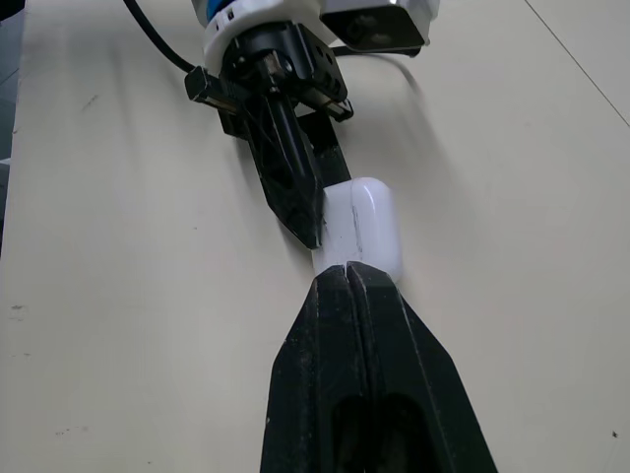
true distance pixel (388, 32) to pixel (260, 209) ... 10.7 centimeters
closer to camera (pixel (373, 184) vs pixel (469, 166)) ... Pixel (373, 184)
camera range to pixel (388, 32) ... 17.2 centimeters
